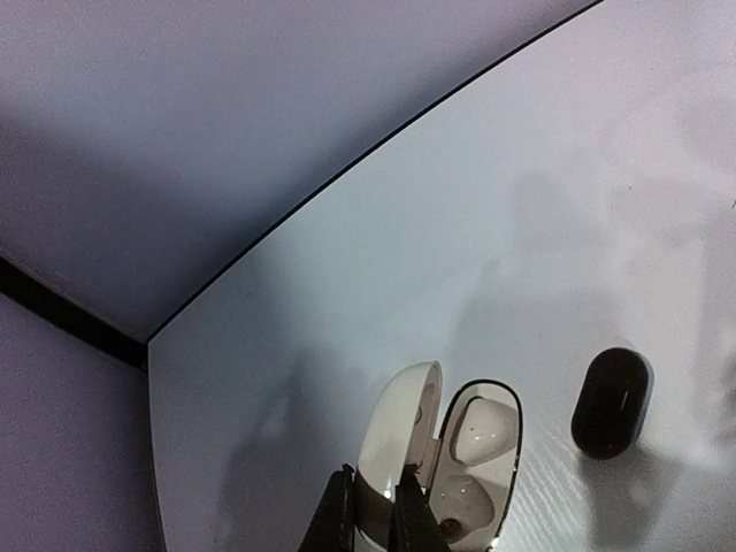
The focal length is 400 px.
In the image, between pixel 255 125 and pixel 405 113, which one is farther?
pixel 405 113

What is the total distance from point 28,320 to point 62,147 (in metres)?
0.258

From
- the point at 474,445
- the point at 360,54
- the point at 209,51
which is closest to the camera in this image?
the point at 474,445

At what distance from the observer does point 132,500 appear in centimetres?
38.8

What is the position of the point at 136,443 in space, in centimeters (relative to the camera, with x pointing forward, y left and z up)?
(46.6, 31.5, -23.6)

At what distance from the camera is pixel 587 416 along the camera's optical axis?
0.185 metres

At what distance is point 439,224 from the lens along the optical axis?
34.6 centimetres

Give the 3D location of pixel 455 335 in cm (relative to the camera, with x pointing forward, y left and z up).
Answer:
(28.3, -7.2, -4.3)

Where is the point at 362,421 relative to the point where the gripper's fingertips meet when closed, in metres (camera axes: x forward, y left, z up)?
(0.193, -0.001, -0.055)

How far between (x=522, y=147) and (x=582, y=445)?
0.272 meters

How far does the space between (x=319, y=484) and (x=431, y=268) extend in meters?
0.197

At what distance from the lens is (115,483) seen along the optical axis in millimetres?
386

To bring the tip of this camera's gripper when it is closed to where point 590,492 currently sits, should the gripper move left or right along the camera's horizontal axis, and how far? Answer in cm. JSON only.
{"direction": "right", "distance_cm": 13.3}

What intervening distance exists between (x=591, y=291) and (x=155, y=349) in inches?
20.41

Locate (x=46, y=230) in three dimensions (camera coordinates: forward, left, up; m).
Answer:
(0.398, 0.403, 0.060)

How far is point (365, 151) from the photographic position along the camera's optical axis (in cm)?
49.9

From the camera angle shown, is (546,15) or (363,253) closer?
(363,253)

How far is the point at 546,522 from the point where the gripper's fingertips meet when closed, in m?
0.168

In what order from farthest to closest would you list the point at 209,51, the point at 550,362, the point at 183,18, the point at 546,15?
the point at 546,15 > the point at 209,51 > the point at 183,18 > the point at 550,362

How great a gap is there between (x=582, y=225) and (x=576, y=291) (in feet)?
0.190

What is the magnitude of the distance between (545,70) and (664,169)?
0.205 metres

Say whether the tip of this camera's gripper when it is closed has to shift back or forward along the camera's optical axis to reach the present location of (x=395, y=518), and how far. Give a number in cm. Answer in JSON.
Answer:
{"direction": "back", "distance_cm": 1.9}

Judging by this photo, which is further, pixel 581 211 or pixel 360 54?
pixel 360 54

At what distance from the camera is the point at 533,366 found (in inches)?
9.46

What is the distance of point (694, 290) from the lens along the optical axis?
0.198 m

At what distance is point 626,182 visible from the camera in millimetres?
264

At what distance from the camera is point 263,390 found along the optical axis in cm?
35.2
